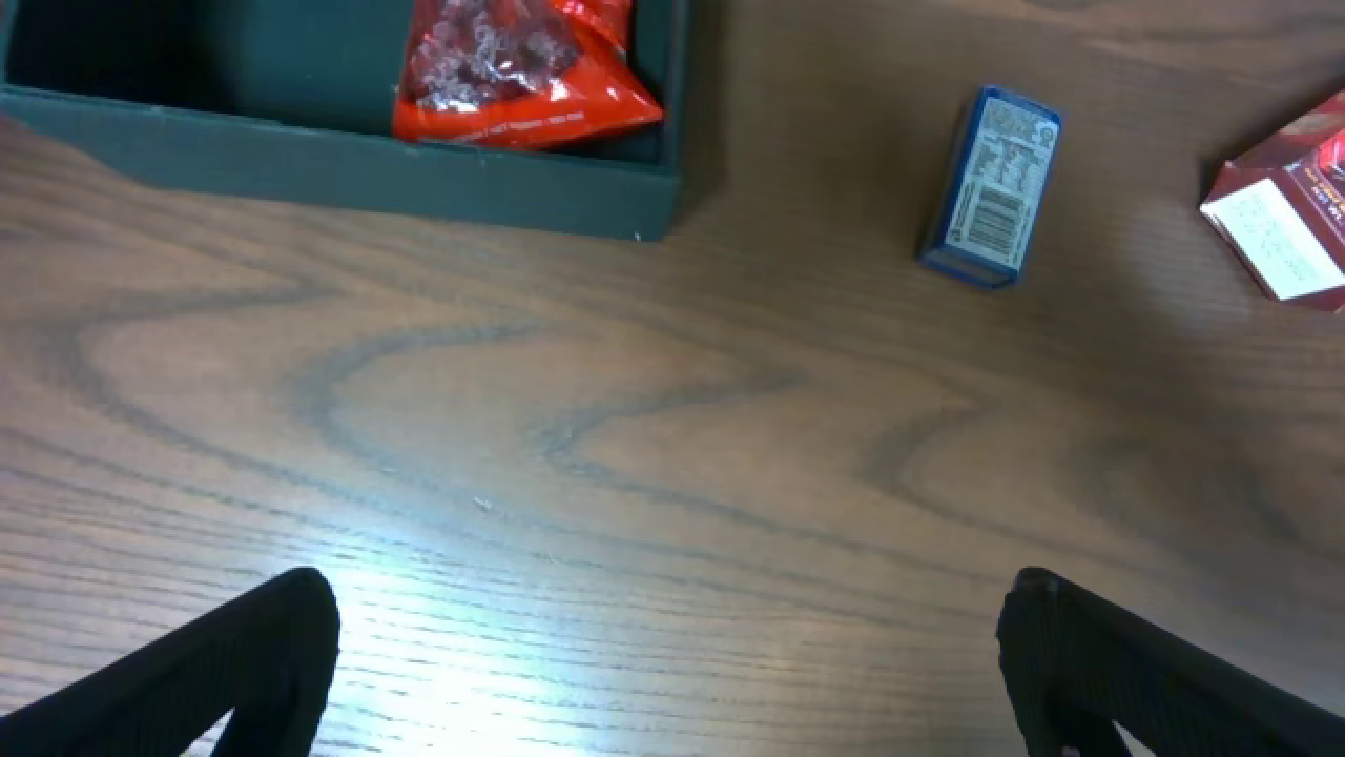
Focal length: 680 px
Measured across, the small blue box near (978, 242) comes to 39 millimetres.
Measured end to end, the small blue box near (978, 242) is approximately 81 millimetres.
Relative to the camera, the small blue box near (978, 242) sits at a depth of 280 millimetres.
